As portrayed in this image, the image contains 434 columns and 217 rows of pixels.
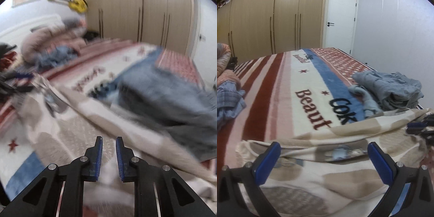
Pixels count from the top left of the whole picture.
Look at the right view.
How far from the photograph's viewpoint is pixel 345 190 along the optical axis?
0.116 m

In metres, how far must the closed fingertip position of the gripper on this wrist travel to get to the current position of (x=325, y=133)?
0.050

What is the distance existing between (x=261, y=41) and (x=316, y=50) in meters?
1.169

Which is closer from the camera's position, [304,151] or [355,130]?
[304,151]

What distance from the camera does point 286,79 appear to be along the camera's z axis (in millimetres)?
429

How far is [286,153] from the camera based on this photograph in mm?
150

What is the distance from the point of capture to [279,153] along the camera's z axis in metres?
0.098

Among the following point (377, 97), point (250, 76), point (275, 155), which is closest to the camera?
point (275, 155)

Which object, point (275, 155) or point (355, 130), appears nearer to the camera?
point (275, 155)

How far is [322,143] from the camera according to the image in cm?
16.8

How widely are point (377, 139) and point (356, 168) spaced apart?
3.26 inches

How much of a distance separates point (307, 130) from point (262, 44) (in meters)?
1.853

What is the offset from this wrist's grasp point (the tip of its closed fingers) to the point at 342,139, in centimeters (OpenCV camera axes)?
(3.3, 1.5, 5.0)

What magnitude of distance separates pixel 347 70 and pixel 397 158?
506 millimetres

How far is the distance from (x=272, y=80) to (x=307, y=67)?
21.0 cm

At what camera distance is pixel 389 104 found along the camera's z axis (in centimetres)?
23.8

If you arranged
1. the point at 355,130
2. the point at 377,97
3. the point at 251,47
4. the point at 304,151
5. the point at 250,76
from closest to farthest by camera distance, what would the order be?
the point at 304,151 → the point at 355,130 → the point at 377,97 → the point at 250,76 → the point at 251,47

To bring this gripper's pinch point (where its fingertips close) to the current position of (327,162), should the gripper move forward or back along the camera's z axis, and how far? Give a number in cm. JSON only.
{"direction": "forward", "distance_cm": 2.5}

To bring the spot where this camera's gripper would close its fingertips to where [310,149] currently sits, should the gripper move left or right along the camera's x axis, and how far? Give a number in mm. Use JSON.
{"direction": "left", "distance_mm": 23}

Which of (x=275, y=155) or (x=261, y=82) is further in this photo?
(x=261, y=82)

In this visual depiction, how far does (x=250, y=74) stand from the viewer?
0.508 m

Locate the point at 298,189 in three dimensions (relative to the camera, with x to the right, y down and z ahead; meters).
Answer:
(-0.042, 0.124, 0.116)

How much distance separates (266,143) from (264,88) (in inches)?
11.77

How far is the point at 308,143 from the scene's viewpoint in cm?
16.2

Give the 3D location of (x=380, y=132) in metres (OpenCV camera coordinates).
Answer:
(0.119, 0.050, 0.195)

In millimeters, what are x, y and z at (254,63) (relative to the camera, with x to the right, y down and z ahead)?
(-659, -432, 715)

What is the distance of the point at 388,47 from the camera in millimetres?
1412
